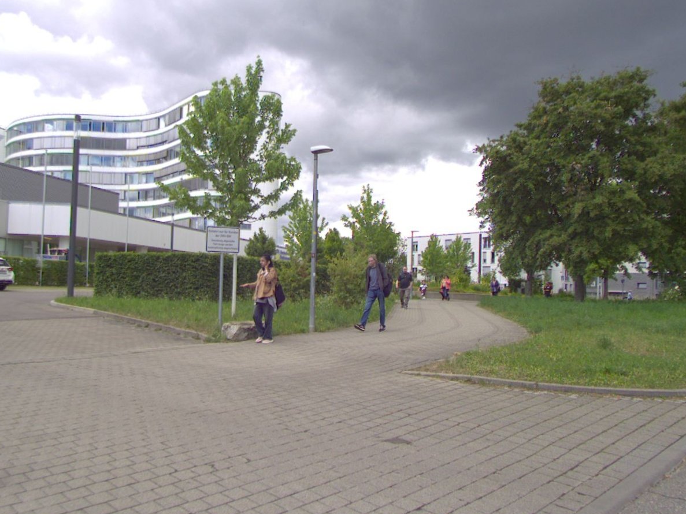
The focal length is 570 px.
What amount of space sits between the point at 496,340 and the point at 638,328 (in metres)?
4.71

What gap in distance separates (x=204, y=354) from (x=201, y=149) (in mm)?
6517

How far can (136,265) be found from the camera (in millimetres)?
19263

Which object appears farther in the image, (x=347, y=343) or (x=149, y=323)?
(x=149, y=323)

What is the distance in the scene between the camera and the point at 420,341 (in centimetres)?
1120

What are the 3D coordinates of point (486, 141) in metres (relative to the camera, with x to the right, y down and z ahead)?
(6.16, -4.86, 26.41)

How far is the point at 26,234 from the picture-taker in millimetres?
42111

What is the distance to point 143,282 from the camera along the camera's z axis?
18.9m

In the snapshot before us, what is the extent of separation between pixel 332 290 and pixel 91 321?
7.77 meters

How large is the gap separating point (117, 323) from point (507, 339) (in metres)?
8.36

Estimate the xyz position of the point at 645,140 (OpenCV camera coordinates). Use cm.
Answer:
(1206, -455, 2546)

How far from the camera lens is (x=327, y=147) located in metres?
12.9

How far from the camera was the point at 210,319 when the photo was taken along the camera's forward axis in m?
12.9

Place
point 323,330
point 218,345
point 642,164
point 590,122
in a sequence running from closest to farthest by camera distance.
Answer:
1. point 218,345
2. point 323,330
3. point 642,164
4. point 590,122

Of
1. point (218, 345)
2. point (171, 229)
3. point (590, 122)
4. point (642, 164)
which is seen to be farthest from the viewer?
point (171, 229)

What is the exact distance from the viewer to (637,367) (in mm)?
8147

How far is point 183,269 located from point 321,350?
10.1 meters

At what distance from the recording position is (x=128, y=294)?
62.8 ft

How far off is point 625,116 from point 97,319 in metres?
22.8

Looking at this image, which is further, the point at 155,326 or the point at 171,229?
the point at 171,229

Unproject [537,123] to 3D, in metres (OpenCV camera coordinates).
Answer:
(8.68, -5.87, 27.87)

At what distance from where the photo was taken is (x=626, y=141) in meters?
25.0

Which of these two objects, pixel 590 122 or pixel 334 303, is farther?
pixel 590 122
